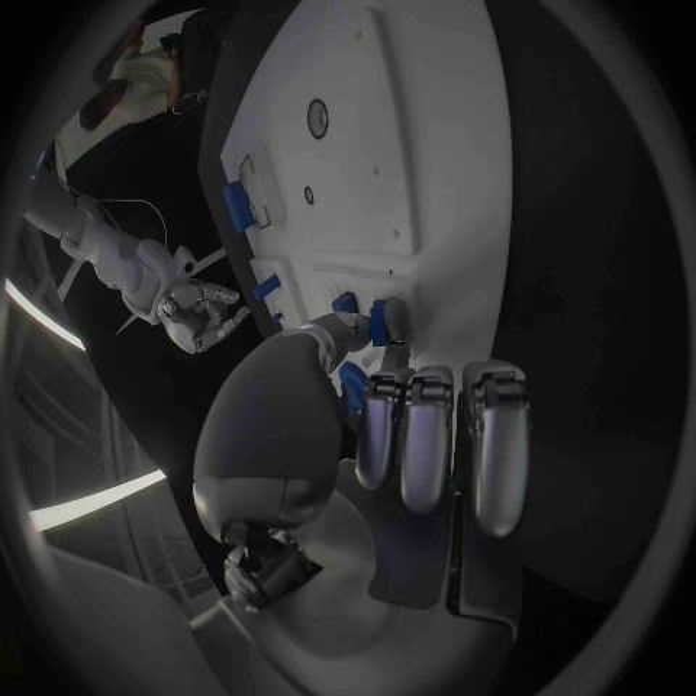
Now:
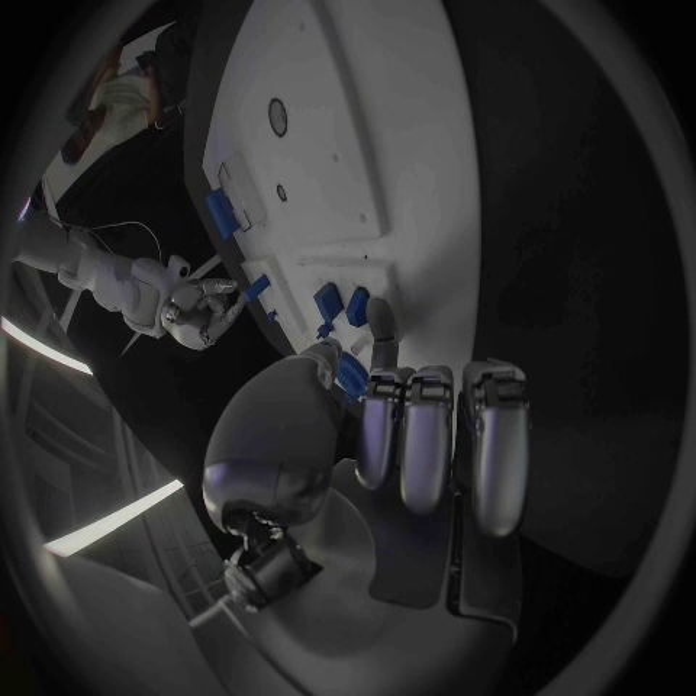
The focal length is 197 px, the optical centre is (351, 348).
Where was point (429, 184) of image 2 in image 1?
[465, 214]
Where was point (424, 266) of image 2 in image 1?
[449, 289]
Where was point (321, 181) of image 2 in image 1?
[356, 191]
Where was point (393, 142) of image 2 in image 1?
[435, 168]
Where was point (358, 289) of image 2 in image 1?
[379, 301]
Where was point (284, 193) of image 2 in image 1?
[312, 196]
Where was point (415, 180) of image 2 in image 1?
[452, 207]
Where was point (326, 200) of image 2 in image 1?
[359, 211]
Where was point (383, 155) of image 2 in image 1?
[423, 178]
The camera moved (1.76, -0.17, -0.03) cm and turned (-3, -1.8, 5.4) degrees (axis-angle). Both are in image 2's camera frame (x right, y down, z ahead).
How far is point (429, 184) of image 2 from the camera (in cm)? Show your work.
In image 1: (465, 214)
Lens distortion: too large to triangulate
Depth ≈ 7.7 cm
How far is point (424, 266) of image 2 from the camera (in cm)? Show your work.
In image 1: (449, 289)
Lens distortion: too large to triangulate
Depth ≈ 10.6 cm
